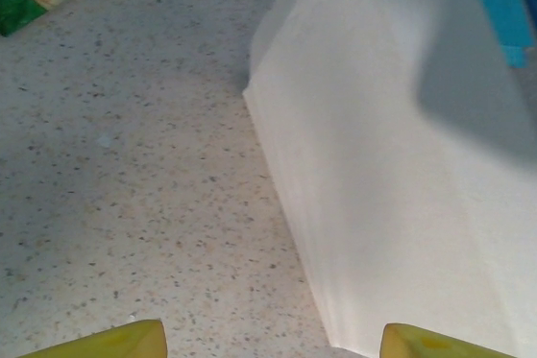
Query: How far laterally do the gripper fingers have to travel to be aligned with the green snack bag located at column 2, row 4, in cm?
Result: Estimate: 16 cm left.
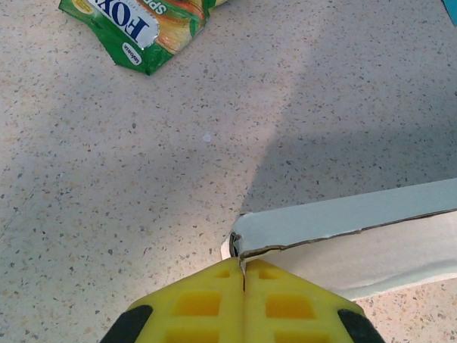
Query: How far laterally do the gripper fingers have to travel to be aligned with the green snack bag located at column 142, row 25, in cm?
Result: Estimate: 9 cm left.
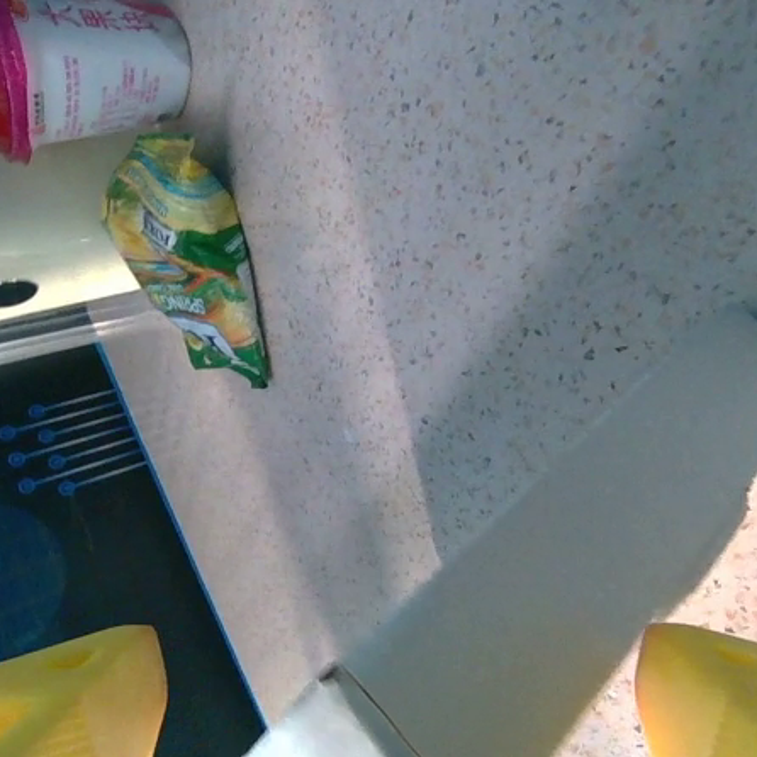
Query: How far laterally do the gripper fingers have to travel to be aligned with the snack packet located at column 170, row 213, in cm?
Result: Estimate: 12 cm left.
